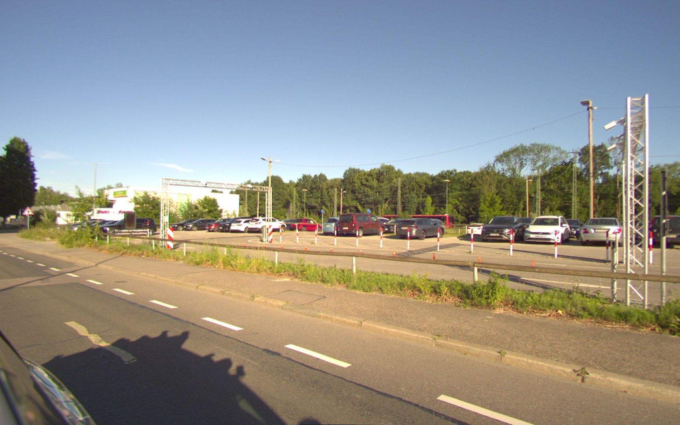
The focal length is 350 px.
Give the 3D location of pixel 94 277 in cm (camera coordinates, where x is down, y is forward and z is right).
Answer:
(187, 1029, -701)

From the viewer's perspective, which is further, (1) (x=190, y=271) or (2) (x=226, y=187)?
(2) (x=226, y=187)

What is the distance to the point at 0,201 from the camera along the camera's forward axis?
184 ft

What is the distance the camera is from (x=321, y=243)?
842 inches

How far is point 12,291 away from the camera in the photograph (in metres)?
7.85

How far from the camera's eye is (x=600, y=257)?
1282 cm

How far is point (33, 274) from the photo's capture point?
35.1 feet

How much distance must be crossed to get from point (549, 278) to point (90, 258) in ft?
58.8

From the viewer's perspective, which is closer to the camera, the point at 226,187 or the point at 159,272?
the point at 159,272

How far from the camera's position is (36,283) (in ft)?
29.1

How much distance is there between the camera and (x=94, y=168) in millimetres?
45119

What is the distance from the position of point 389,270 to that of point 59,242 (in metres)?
26.7

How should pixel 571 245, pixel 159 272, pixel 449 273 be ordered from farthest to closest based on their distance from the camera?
pixel 571 245, pixel 159 272, pixel 449 273

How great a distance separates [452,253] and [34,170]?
71727 mm

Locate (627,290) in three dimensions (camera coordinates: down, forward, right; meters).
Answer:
(1.60, 7.32, 6.06)

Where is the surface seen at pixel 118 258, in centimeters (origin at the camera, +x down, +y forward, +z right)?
(203, 1560, -956)

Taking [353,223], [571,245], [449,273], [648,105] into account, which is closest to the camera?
[648,105]

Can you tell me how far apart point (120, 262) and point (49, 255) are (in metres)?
7.29

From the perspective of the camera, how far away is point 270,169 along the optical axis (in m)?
40.8

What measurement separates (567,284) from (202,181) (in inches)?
665

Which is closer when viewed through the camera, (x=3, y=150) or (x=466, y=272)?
(x=466, y=272)

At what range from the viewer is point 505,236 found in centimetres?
2023

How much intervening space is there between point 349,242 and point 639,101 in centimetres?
1723
